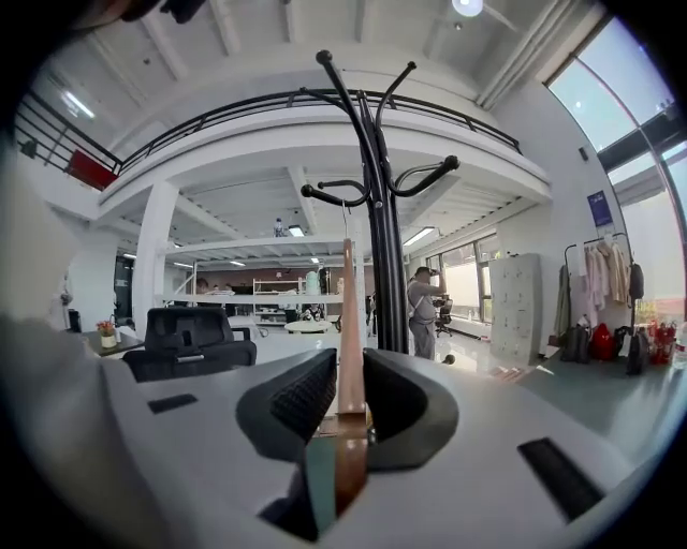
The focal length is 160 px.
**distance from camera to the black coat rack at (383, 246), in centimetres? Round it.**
25 centimetres.

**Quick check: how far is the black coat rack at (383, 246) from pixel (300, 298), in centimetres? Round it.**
95 centimetres.

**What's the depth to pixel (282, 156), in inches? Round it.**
48 inches.

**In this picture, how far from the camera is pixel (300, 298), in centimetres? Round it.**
109 centimetres.

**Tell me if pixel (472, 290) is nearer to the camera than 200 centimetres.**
No.

